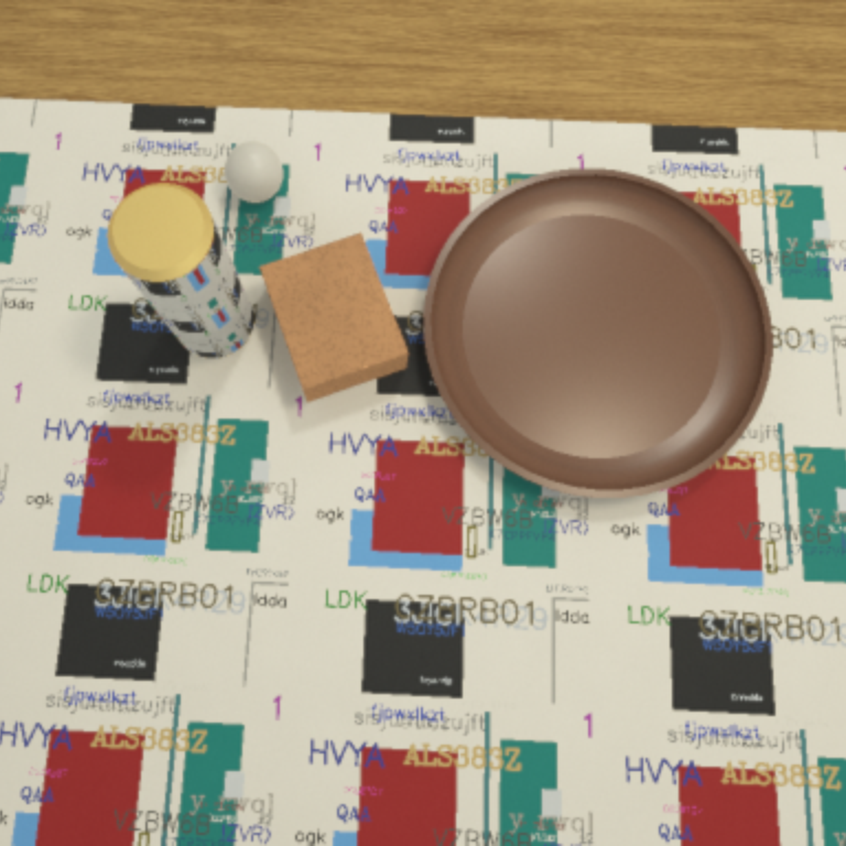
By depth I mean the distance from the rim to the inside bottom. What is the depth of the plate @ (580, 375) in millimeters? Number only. 14
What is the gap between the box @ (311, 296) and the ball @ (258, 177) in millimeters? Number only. 53
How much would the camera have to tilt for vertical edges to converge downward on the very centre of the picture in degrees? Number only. 13
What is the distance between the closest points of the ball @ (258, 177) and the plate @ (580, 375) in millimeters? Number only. 118
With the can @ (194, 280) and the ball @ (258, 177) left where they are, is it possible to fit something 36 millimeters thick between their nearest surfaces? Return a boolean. true
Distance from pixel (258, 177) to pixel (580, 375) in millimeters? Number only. 247
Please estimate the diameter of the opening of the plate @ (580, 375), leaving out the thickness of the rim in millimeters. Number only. 214
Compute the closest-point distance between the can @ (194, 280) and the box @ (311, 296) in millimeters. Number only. 13
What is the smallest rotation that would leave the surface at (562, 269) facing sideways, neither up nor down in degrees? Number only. 90
